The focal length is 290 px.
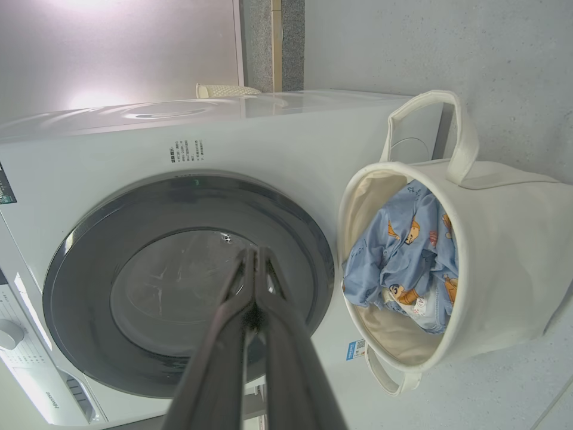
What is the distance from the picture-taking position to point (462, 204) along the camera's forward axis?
32.7 cm

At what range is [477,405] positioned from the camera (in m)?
0.58

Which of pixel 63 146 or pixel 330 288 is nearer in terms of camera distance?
pixel 63 146

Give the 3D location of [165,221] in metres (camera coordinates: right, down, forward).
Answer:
(-0.176, 0.010, 0.411)

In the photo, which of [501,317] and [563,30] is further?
[563,30]

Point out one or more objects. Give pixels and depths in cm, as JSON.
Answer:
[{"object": "door", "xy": [186, 281], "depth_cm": 52.9}]

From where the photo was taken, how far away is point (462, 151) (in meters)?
0.33

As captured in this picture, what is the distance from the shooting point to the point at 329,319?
2.042ft

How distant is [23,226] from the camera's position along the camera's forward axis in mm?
381

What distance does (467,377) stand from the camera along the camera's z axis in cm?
58.6

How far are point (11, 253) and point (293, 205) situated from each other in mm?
428

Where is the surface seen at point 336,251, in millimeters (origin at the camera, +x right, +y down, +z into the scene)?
(89, 68, 556)

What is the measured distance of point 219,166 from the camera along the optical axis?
424 millimetres

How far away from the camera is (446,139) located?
0.51 m

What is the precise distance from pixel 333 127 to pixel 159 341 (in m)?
0.50

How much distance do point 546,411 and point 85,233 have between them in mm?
715

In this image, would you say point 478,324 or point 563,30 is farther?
point 563,30

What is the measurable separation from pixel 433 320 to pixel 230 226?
0.31 m
